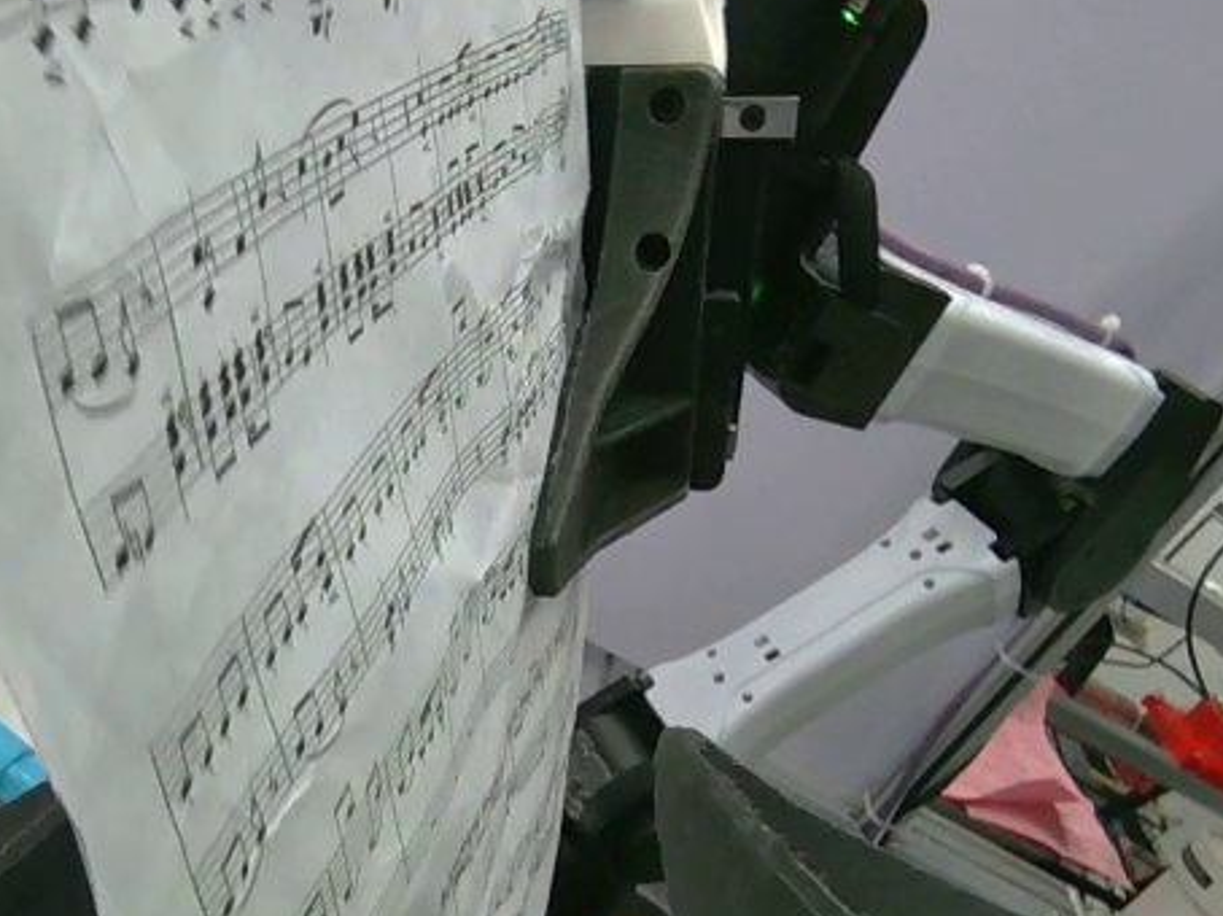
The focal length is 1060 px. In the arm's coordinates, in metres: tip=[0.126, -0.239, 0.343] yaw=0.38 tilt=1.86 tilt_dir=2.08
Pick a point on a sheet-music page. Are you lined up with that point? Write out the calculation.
Sheet-music page: at (227, 224)
Spot straight below the gripper: (378, 816)
Error right in the image: about -0.045 m
Error up in the image: about -0.009 m, ignoring height (the point only appears above the landing spot because of the viewpoint)
Image right, in the arm's axes = (cos(yaw), sin(yaw)) = (cos(0.38), sin(0.38)) = (0.929, 0.371)
Image up, in the arm's axes = (-sin(yaw), cos(yaw)) = (-0.371, 0.929)
Move = error right * image right + error up * image up = -0.045 * (0.929, 0.371) + (-0.009) * (-0.371, 0.929) = (-0.038, -0.025) m
New position = tip + move = (0.126, -0.239) + (-0.038, -0.025) = (0.088, -0.264) m
Length of the move = sqrt((-0.038)^2 + (-0.025)^2) = 0.045 m
Lined up (within 0.02 m)? 0.045 >= 0.02, so no
